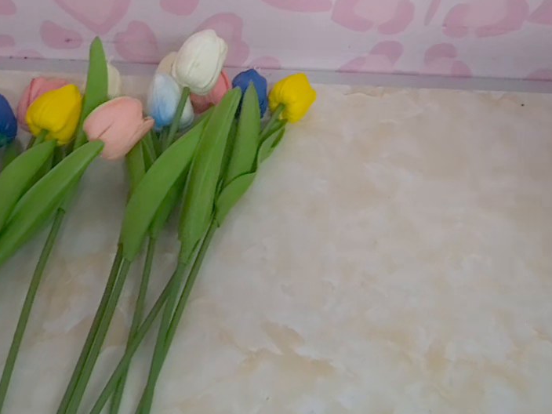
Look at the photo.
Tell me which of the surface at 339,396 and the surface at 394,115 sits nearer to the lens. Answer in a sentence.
The surface at 339,396 is closest.

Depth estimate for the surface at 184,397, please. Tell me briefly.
Depth: 12.6 inches.

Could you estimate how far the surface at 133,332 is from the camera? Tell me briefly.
Roughly 12.8 inches from the viewpoint.

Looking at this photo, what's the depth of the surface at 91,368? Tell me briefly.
Estimated at 12.0 inches.

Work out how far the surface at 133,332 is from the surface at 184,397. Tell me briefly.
1.9 inches

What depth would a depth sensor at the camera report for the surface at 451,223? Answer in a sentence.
It's roughly 16.7 inches from the lens.

